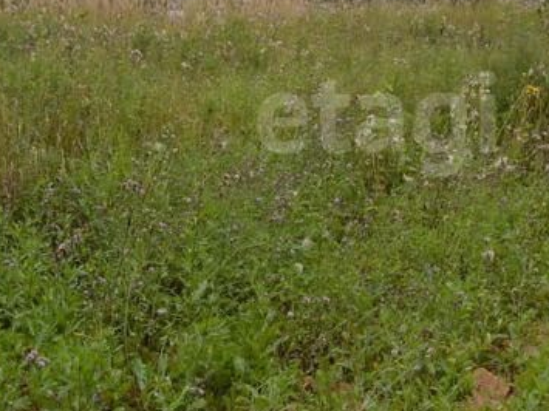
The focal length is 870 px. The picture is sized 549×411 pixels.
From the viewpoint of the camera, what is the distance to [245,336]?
3135 mm

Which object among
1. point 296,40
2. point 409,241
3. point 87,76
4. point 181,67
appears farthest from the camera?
point 296,40

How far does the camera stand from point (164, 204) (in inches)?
155

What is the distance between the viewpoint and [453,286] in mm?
3385

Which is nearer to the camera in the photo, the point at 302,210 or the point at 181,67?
the point at 302,210

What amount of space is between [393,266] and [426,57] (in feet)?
13.3

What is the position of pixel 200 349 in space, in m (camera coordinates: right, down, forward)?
(-0.24, 0.48, 2.99)

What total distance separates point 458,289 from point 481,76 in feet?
9.80

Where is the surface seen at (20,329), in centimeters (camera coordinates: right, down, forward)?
(-88, 43, 322)

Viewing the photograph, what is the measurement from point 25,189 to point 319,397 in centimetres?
206

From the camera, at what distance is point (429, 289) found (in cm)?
333

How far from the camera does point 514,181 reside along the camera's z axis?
4.58m

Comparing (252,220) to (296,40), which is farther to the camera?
(296,40)

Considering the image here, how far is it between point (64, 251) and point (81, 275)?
24 cm

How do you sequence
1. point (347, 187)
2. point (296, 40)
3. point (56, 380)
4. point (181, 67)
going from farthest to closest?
point (296, 40)
point (181, 67)
point (347, 187)
point (56, 380)

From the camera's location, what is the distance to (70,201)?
4043 mm

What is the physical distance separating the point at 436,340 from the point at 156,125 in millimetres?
2723

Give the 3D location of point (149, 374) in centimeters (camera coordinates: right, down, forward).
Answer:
(-38, 53, 286)

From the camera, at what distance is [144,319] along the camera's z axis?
127 inches

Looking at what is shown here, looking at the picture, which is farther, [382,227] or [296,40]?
[296,40]

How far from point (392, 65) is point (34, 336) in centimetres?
458

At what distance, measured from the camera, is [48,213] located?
158 inches

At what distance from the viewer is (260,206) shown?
3.99 meters
